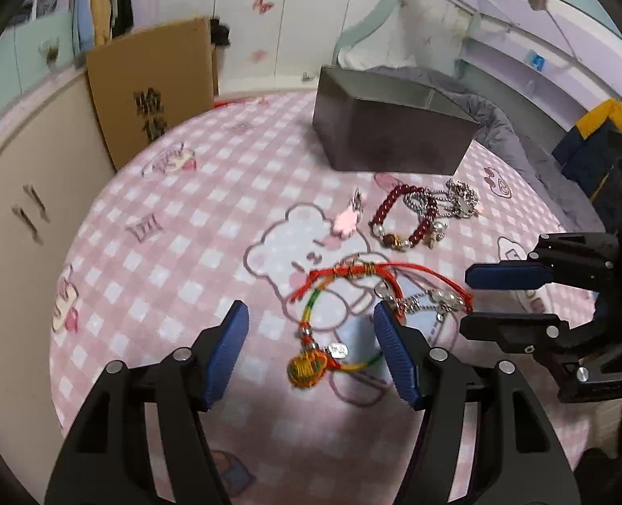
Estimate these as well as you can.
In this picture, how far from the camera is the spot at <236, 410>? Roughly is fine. 4 inches
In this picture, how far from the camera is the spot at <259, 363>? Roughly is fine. 4 inches
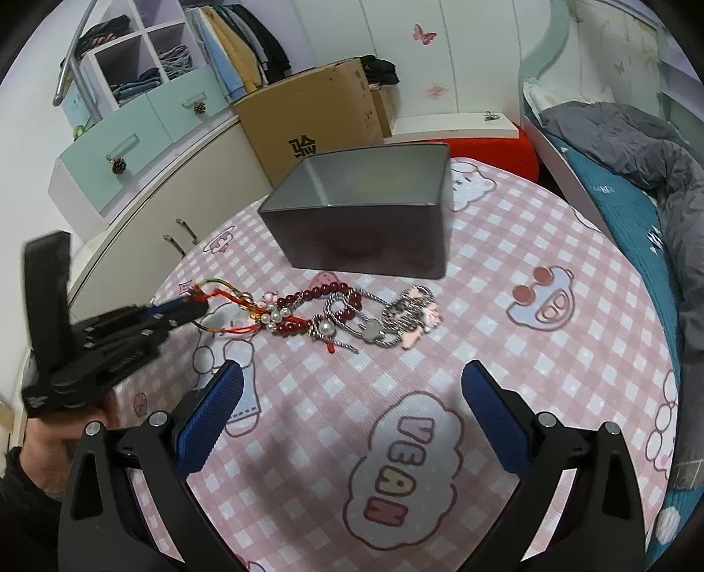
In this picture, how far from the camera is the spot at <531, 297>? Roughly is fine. 6 inches
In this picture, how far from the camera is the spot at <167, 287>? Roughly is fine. 12 inches
